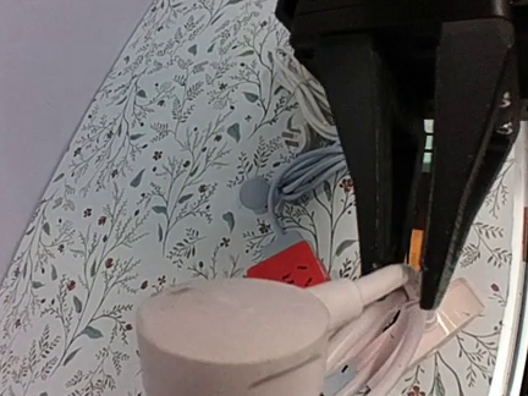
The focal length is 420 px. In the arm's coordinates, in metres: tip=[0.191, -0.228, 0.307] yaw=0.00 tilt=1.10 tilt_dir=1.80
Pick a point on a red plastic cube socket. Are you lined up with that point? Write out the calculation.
Red plastic cube socket: pixel (296, 267)
Where the gripper would land if lowered vertically: (236, 369)
Offset right in the picture: about -0.043 m (measured in the arm's xy plane; from this camera angle, the point appears right of the landing spot)
Offset up in the picture: about 0.107 m
Picture right, in the arm's axes = (cos(yaw), sin(yaw)) = (cos(0.00), sin(0.00)) = (1.000, 0.000)
Picture up, in the arm's axes = (-sin(yaw), cos(yaw)) = (0.000, 1.000)
Move = offset right * picture right + offset up * picture up = -0.043 * (1.000, 0.000) + 0.107 * (0.000, 1.000) = (-0.043, 0.107) m
Goal = tip + move = (0.191, -0.228) + (-0.043, 0.107) = (0.148, -0.121) m
Length of the move = sqrt((-0.043)^2 + 0.107^2) = 0.115 m
Lined up (within 0.02 m)? 0.115 >= 0.02, so no
